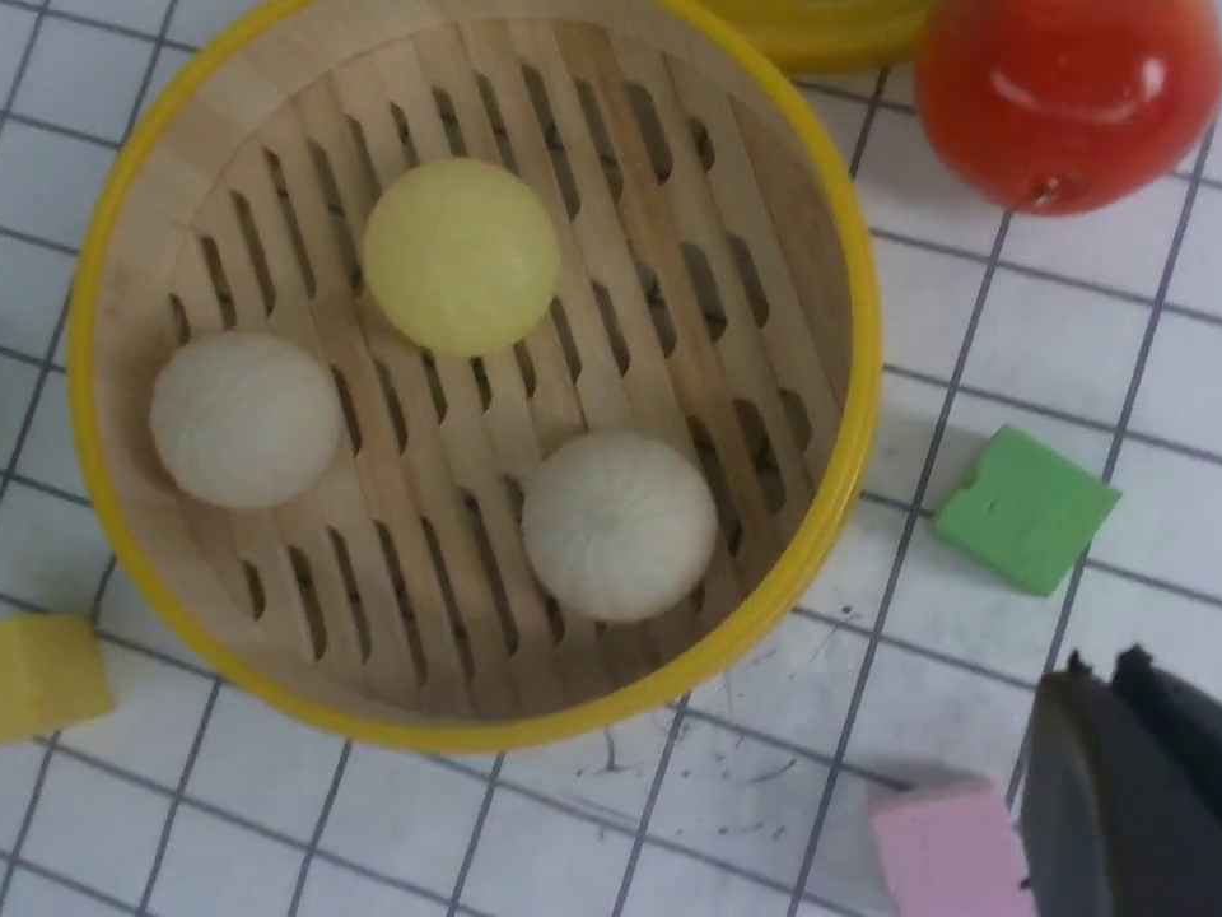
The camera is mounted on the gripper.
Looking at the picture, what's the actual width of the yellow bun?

54 mm

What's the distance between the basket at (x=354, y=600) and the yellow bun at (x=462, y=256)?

111 mm

